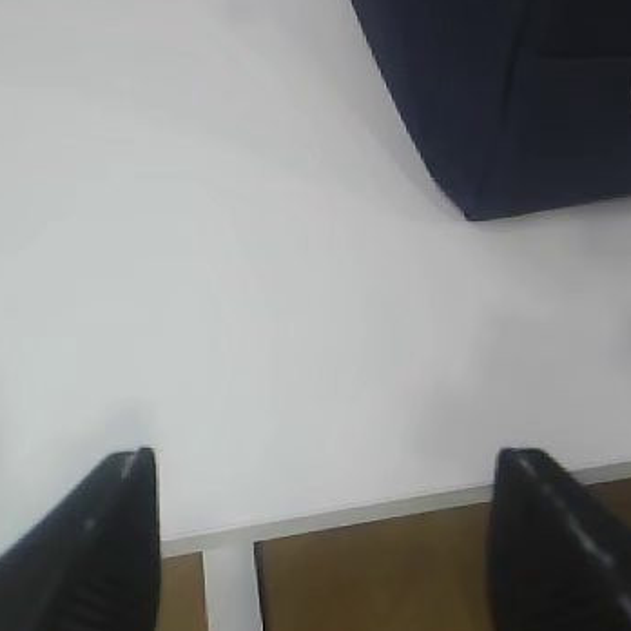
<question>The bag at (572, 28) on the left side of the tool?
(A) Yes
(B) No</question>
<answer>B</answer>
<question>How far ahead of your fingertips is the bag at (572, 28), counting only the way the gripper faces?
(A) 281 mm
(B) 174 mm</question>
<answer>A</answer>
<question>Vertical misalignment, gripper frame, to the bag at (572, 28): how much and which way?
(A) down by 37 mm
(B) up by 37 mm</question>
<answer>B</answer>
